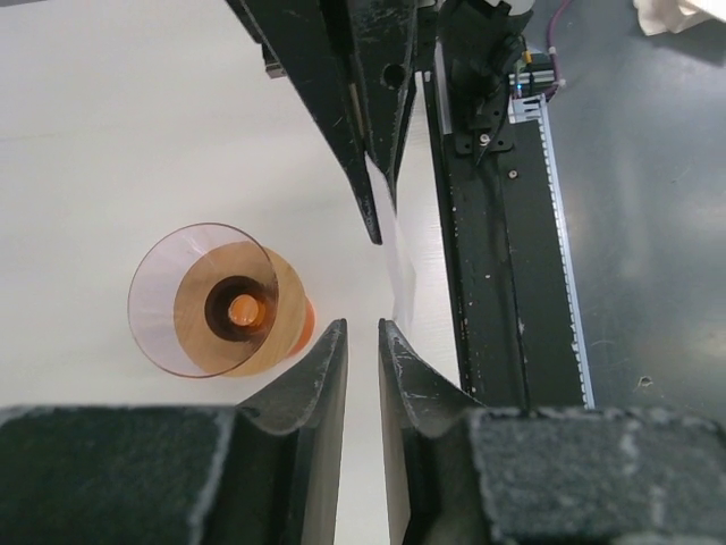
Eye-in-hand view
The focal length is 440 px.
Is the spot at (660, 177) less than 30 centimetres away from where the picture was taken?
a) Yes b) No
b
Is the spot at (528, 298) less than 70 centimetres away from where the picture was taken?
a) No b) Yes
b
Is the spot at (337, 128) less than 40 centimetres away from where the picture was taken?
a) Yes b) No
a
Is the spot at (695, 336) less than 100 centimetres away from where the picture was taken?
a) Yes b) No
a
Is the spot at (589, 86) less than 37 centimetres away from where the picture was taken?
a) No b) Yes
a
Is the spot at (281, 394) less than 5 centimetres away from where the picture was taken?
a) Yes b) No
b
